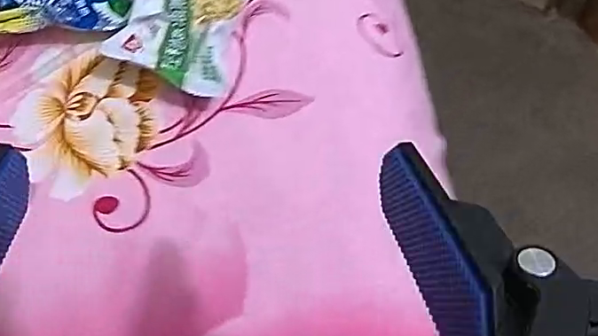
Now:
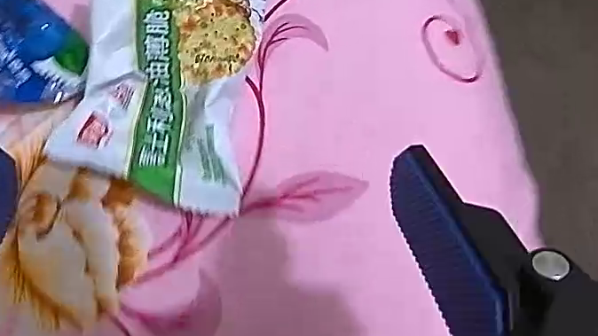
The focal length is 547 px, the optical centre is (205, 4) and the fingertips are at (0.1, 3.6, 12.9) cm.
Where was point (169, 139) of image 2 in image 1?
[181, 58]
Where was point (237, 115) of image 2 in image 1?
[227, 49]
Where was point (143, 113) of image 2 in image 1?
[165, 41]
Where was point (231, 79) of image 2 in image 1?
[225, 23]
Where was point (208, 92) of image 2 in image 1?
[209, 28]
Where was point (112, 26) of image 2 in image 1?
out of view
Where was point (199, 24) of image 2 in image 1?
out of view
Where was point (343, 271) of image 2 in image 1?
[292, 149]
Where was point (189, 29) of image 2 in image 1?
out of view
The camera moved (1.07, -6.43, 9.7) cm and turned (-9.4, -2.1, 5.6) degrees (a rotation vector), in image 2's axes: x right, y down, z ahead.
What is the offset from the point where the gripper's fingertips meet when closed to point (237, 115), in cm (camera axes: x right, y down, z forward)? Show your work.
Same point in image 1: (227, 49)
Lens distortion: small
With the camera's turn undone = (227, 49) rotated by (9.4, 2.1, -5.6) degrees = (247, -44)
Disparity in y = -44 - 115 = -159 px
Pixels from centre = -44 - 4 = -48 px
Depth = (focal length × move down - pixels from centre × move ahead) / disparity = (547 × (-6.43) - (-48) × 9.7) / (-159) = (-3517.21 - (-465.6)) / (-159) = -3051.61 / (-159) = 19.2 cm
Right of the camera = (x - centre x) × depth / focal length = (237 - 205) × 19.2 / 547 = 1.1 cm
Down from the camera = (y - centre y) × depth / focal length = (115 - 4) × 19.2 / 547 = 3.9 cm
From the fingertips = (right, down, depth) - fingertips = (1.1, 3.9, 19.2) - (0.1, 3.6, 12.9) = (1.0, 0.3, 6.3) cm
Between the fingers? no
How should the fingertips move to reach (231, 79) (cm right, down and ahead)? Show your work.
Same point in image 1: (225, 23)
Lens distortion: small
With the camera's turn undone = (225, 23) rotated by (9.4, 2.1, -5.6) degrees = (243, -70)
Disparity in y = -70 - 79 = -149 px
Pixels from centre = -70 - 4 = -74 px
Depth = (focal length × move down - pixels from centre × move ahead) / disparity = (547 × (-6.43) - (-74) × 9.7) / (-149) = (-3517.21 - (-717.8)) / (-149) = -2799.41 / (-149) = 18.8 cm
Right of the camera = (x - centre x) × depth / focal length = (231 - 205) × 18.8 / 547 = 0.9 cm
Down from the camera = (y - centre y) × depth / focal length = (79 - 4) × 18.8 / 547 = 2.6 cm
From the fingertips = (right, down, depth) - fingertips = (0.9, 2.6, 18.8) - (0.1, 3.6, 12.9) = (0.8, -1.0, 5.9) cm
Between the fingers? no
